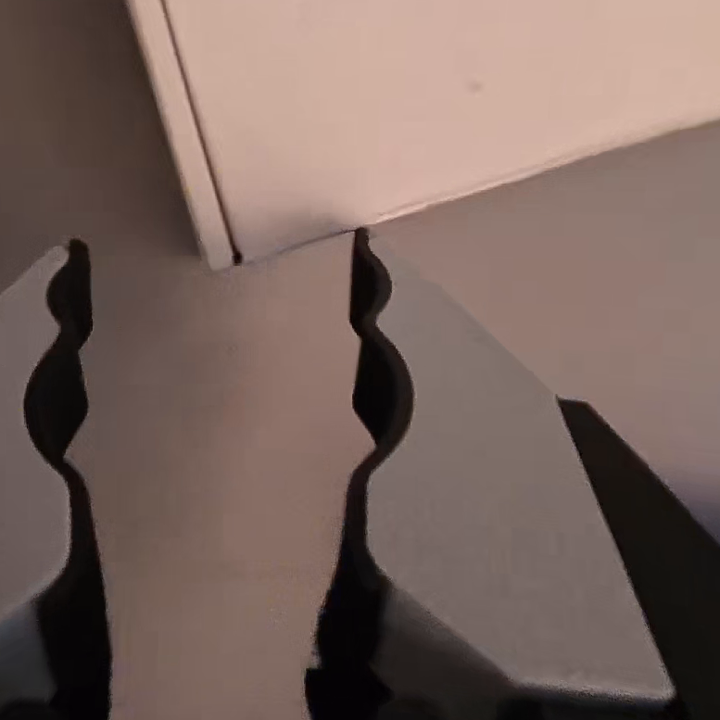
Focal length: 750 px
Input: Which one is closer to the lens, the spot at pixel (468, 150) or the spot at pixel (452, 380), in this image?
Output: the spot at pixel (452, 380)
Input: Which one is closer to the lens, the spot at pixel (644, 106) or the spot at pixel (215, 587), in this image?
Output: the spot at pixel (644, 106)
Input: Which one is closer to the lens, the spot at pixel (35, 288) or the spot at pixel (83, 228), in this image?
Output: the spot at pixel (35, 288)
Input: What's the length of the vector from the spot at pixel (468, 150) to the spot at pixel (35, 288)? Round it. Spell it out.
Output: nine centimetres
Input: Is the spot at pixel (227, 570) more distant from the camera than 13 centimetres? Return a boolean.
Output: true
